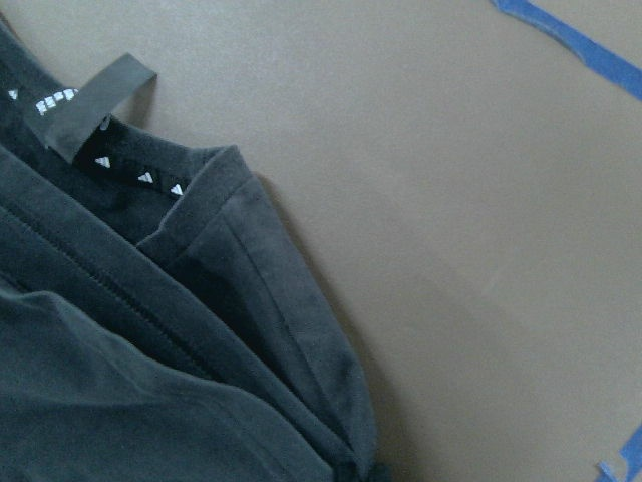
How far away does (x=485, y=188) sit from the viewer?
188 mm

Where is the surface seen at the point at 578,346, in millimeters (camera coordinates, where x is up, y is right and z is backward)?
(-42, 99, -180)

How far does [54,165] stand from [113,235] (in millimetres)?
51

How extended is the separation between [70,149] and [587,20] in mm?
221

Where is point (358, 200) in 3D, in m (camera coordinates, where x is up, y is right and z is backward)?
(0.017, 0.015, -0.195)

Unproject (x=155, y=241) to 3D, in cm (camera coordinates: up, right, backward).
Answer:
(-0.1, -6.7, -18.7)

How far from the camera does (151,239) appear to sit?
18.7cm

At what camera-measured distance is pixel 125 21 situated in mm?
216

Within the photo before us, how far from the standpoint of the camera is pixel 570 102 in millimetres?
185

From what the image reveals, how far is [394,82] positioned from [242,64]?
0.068 metres

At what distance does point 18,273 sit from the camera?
0.188 meters

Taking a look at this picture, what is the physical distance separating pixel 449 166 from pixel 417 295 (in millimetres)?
55

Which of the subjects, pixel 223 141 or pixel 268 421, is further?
pixel 223 141

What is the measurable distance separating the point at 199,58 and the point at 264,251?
97mm

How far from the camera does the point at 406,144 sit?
0.194 meters

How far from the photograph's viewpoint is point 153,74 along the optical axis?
212 mm

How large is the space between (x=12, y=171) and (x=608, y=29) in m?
0.250

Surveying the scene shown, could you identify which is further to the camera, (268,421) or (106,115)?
(106,115)

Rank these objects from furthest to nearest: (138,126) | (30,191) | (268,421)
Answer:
1. (138,126)
2. (30,191)
3. (268,421)

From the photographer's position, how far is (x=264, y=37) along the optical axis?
205mm

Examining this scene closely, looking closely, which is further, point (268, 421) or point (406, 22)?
point (406, 22)

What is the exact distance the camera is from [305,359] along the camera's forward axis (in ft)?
0.572

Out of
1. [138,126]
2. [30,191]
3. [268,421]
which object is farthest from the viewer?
[138,126]
